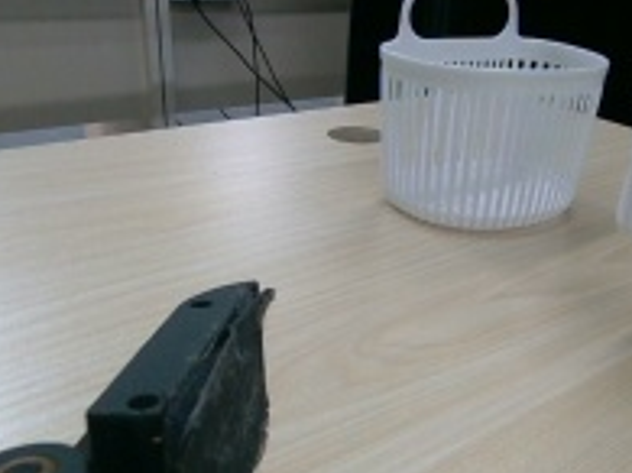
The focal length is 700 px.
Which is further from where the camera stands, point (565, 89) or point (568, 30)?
point (568, 30)

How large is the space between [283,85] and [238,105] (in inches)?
5.08

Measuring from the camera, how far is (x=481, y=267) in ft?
1.161

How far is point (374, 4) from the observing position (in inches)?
58.81

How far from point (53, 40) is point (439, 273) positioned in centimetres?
130.2

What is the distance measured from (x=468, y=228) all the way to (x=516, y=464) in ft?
0.615

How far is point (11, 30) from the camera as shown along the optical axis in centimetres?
141.0

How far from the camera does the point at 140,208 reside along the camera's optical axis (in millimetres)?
413

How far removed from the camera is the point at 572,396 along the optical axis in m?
0.254

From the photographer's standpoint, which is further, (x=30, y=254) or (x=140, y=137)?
(x=140, y=137)

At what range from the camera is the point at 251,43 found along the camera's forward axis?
68.87 inches

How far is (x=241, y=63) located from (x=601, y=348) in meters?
1.571

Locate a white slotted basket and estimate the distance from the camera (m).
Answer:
[491,134], 0.362 m

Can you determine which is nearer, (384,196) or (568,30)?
(384,196)

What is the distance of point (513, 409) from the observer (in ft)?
0.812

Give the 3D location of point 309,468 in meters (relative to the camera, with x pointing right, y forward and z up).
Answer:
(-0.002, 0.221, -0.074)

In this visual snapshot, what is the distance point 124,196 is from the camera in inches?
16.91

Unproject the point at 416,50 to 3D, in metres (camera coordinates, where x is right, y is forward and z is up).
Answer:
(0.063, 0.434, 0.114)
